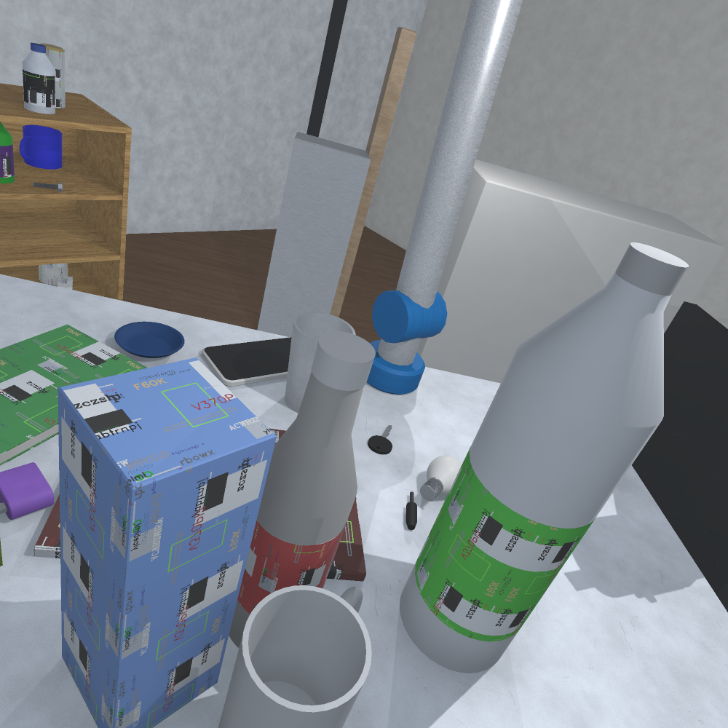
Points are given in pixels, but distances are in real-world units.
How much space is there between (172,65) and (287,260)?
124.6 centimetres

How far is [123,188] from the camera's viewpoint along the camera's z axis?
1456 millimetres

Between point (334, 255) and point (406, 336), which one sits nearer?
point (406, 336)

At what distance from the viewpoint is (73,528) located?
267 mm

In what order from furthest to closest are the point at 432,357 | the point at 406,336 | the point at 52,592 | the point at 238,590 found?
the point at 432,357 → the point at 406,336 → the point at 52,592 → the point at 238,590

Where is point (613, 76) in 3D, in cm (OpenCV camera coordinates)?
(126.5, -145.7, 281.8)

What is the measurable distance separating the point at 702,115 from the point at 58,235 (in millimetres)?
2759

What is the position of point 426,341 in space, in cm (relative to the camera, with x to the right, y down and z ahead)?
(17.3, -6.2, 154.0)

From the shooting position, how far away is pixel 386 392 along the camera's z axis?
2.259ft

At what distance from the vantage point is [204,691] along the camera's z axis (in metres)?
0.345

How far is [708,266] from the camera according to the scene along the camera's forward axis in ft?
4.755

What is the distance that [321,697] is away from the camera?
0.347 m

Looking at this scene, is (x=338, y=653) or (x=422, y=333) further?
(x=422, y=333)

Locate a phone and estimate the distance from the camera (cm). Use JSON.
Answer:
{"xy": [249, 361], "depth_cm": 65.5}

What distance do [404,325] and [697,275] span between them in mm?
1183

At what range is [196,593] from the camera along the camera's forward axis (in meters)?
0.275

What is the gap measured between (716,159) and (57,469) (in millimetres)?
3027

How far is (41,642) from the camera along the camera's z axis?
345mm

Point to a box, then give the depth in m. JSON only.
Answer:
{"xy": [153, 534], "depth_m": 0.226}
